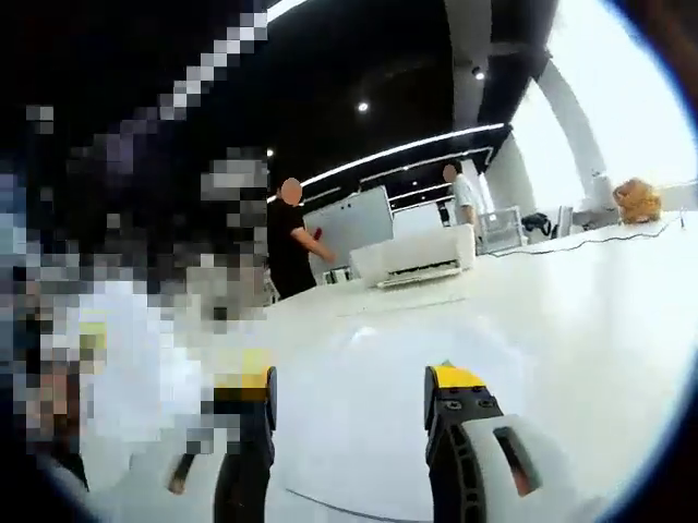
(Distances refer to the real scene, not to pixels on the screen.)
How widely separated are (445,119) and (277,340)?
405.4 cm

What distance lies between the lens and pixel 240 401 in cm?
7.1

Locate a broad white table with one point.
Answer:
(567,327)

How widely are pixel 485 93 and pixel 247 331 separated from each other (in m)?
4.091

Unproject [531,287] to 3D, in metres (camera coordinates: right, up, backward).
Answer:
(0.342, -0.042, -0.331)

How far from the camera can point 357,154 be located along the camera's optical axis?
3828 mm

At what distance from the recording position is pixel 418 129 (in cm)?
327.4

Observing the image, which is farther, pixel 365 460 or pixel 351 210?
pixel 351 210

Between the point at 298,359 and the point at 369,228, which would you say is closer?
the point at 298,359

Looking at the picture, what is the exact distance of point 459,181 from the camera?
2.043m

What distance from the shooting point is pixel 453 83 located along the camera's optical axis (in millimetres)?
2104

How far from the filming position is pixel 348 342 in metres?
0.346

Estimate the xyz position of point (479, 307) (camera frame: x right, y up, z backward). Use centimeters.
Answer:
(21.7, -7.2, -33.6)

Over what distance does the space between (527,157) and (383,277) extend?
4198 millimetres

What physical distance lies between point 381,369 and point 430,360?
0.185ft

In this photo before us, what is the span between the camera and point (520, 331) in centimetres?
20.9

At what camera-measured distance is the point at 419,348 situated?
0.267 meters

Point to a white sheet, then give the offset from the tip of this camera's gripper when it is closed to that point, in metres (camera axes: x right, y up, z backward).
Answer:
(349, 435), offset (-0.012, -0.075, -0.012)

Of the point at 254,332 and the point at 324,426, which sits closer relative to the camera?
the point at 324,426
